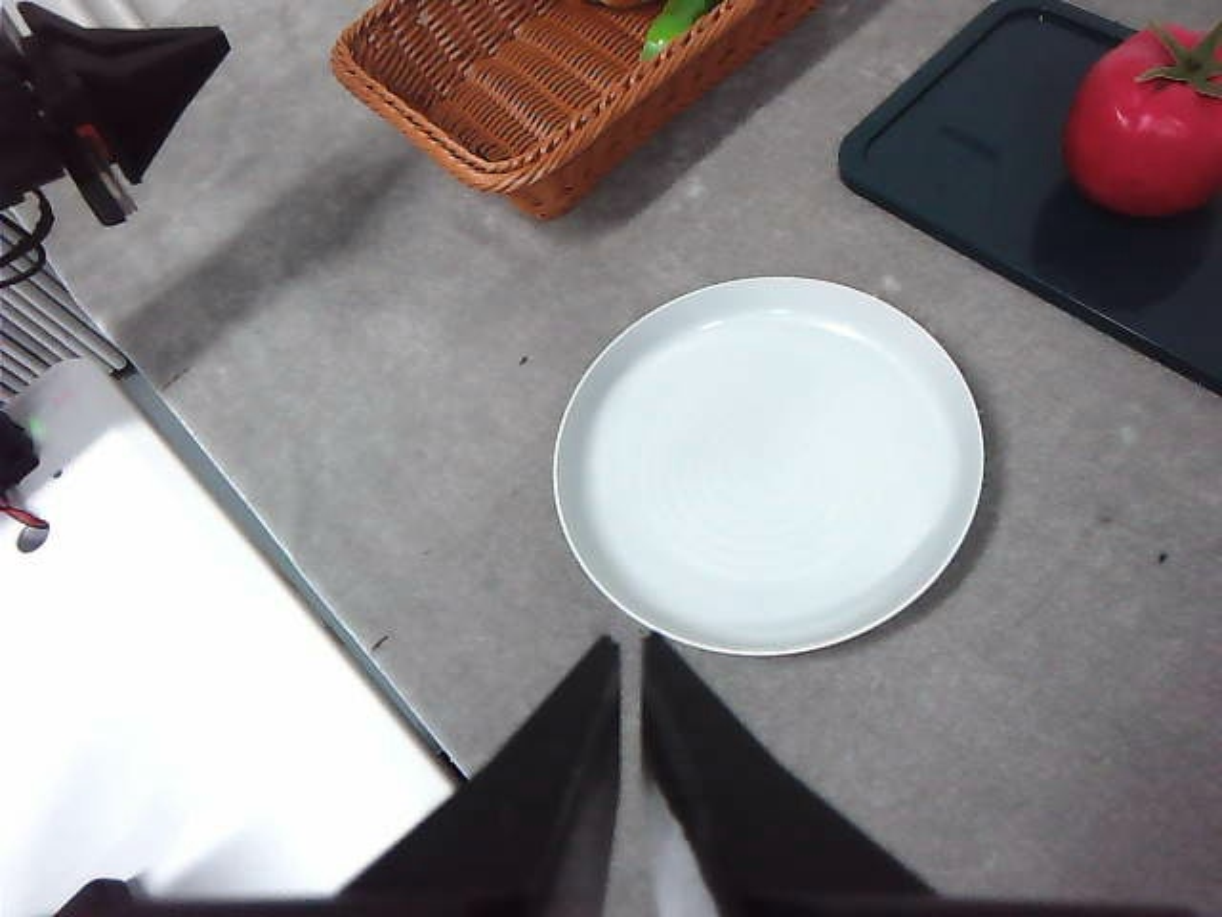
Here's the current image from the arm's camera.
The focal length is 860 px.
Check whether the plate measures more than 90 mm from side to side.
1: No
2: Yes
2
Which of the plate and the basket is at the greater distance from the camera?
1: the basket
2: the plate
1
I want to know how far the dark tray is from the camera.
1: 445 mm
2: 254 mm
1
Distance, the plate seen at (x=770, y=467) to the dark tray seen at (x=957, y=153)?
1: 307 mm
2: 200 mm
2
